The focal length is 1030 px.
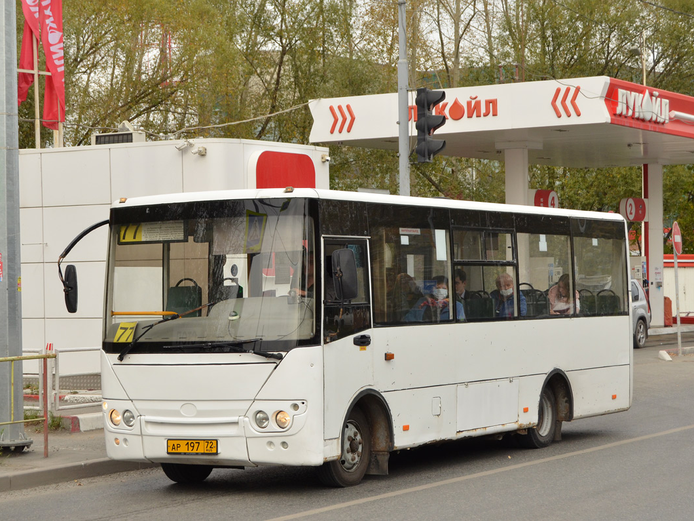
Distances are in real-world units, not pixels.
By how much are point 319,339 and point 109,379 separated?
1962 millimetres

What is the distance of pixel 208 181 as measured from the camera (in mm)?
15730

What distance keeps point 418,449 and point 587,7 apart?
30214 millimetres

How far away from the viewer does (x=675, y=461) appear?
1036 centimetres

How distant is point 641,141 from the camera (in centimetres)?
2758

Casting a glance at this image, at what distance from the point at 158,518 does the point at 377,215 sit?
133 inches

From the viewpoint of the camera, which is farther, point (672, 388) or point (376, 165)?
point (376, 165)

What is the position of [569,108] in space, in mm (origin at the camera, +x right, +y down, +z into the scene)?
(5073, -3467, 23346)

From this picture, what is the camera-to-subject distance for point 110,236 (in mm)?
9418

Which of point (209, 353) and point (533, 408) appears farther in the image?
point (533, 408)

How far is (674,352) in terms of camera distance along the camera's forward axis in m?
25.0

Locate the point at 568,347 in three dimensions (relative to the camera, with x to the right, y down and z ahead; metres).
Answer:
(2.62, 1.02, 12.10)

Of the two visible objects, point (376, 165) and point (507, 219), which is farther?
point (376, 165)

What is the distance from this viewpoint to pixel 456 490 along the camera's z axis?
902 cm

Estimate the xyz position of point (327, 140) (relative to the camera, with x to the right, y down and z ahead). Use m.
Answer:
(-0.53, -3.17, 27.16)

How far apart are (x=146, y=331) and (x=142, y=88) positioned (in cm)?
2296

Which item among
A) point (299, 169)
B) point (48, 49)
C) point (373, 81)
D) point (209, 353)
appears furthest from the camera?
point (373, 81)

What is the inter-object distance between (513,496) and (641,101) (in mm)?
17793

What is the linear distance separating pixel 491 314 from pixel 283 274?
310 centimetres

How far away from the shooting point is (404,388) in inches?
377

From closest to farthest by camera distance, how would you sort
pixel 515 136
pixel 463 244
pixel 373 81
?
pixel 463 244 < pixel 515 136 < pixel 373 81

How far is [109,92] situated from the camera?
30.2 m

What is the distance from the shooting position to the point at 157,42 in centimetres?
3057
